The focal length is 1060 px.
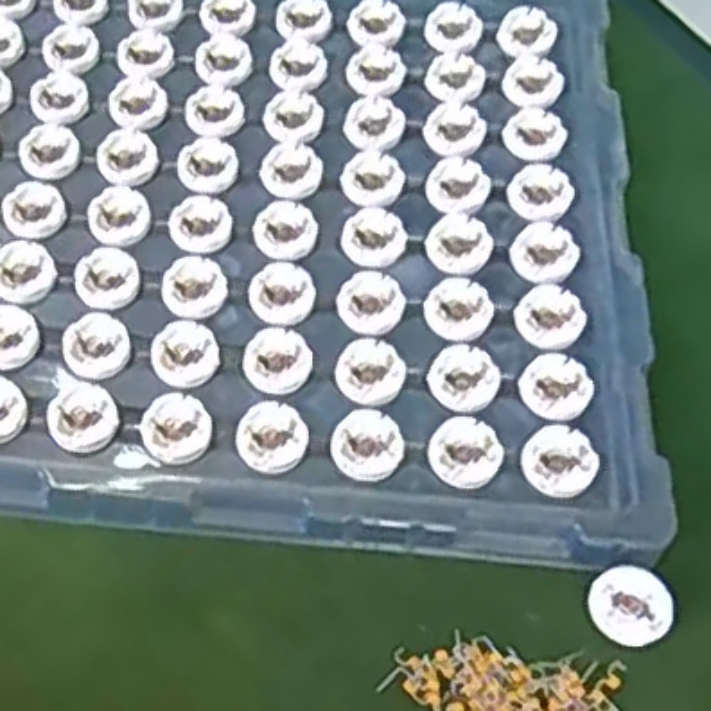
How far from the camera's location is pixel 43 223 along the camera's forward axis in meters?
0.381

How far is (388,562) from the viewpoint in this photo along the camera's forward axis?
34.4cm

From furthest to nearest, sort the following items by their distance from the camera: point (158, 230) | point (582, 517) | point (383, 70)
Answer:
point (383, 70) > point (158, 230) > point (582, 517)

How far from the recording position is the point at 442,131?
16.73 inches

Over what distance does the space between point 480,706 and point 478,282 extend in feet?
0.481

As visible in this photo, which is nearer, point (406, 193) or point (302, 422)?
point (302, 422)

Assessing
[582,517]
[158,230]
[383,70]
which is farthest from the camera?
[383,70]

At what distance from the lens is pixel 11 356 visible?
1.153 feet

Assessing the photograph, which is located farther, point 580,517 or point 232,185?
point 232,185

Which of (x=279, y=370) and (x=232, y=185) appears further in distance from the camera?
(x=232, y=185)

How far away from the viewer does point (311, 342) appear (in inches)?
14.59

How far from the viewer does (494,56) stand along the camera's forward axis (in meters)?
0.451

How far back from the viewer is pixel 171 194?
0.393 meters

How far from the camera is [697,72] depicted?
1.486 ft

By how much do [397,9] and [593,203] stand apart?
0.401 ft

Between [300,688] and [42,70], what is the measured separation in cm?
26.3

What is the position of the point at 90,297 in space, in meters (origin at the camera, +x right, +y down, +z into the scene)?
(-0.094, -0.021, 0.368)

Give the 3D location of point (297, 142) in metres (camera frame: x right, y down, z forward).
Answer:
(-0.023, -0.083, 0.414)

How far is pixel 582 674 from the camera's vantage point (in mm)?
334

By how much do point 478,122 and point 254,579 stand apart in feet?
0.669

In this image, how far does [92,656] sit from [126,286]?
12.9 cm

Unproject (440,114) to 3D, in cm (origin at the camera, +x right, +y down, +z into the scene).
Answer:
(3.3, -9.6, 42.8)

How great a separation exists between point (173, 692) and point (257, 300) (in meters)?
0.137
